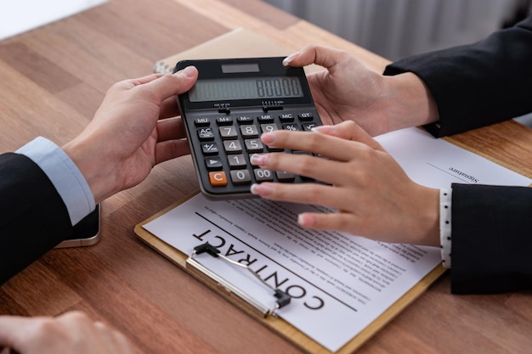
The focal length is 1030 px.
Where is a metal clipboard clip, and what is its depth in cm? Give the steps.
Pixel: (232, 288)
Endpoints: (191, 254), (280, 307)
Apparent size = sqrt((280 - 191)^2 + (307 - 254)^2) = 104 px
Real size: about 10.6 cm
Distance from the camera = focal length * real size / apparent size = 1030 * 10.6 / 104 = 105.0 cm
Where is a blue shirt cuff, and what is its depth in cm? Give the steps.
Pixel: (62, 177)
Endpoints: (34, 139), (89, 212)
Apparent size = sqrt((89 - 34)^2 + (212 - 139)^2) = 91 px
Real size: about 9.8 cm
Distance from the camera = focal length * real size / apparent size = 1030 * 9.8 / 91 = 110.9 cm
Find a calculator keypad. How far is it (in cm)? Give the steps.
Pixel: (240, 145)
Endpoints: (197, 165), (318, 118)
Apparent size = sqrt((318 - 197)^2 + (165 - 118)^2) = 130 px
Real size: about 14.2 cm
Distance from the camera = focal length * real size / apparent size = 1030 * 14.2 / 130 = 112.5 cm
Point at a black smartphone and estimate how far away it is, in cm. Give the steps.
Pixel: (84, 231)
Endpoints: (65, 247), (99, 206)
Apparent size = sqrt((99 - 65)^2 + (247 - 206)^2) = 53 px
Real size: about 5.8 cm
Distance from the camera = focal length * real size / apparent size = 1030 * 5.8 / 53 = 112.7 cm
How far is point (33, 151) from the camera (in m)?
1.11
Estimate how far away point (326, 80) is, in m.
1.29
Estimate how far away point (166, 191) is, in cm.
119.4
